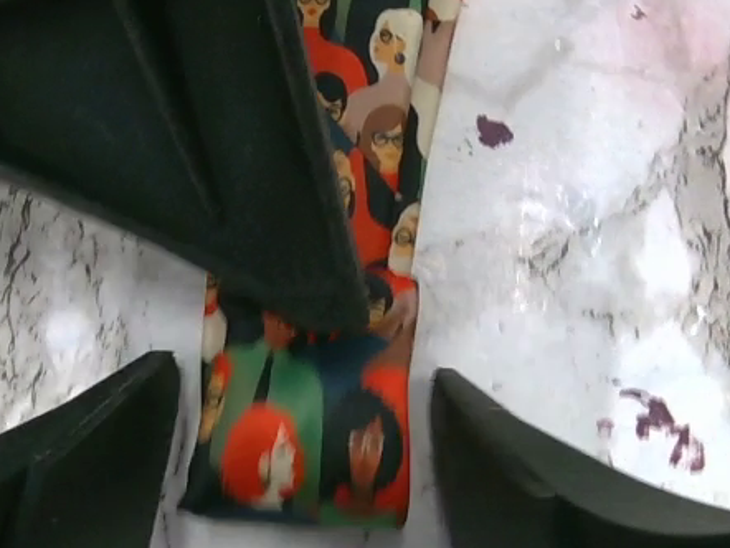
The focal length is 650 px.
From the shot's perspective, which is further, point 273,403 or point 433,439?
point 433,439

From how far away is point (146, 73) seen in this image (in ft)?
0.328

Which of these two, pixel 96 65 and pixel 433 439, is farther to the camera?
pixel 433 439

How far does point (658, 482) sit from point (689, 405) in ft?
0.066

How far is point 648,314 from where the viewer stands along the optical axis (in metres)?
0.161

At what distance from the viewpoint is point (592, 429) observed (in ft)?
0.509

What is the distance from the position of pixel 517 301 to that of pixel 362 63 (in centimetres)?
6.7

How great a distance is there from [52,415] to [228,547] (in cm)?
6.1

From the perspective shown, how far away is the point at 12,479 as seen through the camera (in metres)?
0.076

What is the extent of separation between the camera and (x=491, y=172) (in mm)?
163

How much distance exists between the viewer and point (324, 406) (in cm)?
11.4

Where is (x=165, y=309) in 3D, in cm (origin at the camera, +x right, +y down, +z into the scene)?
(-4.8, 0.9, 15.2)

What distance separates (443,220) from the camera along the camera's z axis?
0.161 metres

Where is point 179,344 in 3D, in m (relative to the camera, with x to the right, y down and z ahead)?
(-0.044, 0.017, 0.151)

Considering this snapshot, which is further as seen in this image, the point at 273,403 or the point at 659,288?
the point at 659,288

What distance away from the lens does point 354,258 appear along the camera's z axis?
130 mm

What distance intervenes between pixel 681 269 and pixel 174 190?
0.400 feet

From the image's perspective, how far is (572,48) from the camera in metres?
0.170

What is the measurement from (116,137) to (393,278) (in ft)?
0.200

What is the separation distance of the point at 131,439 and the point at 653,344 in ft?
0.399

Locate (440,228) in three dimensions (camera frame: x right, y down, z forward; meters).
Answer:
(0.018, -0.011, 0.160)
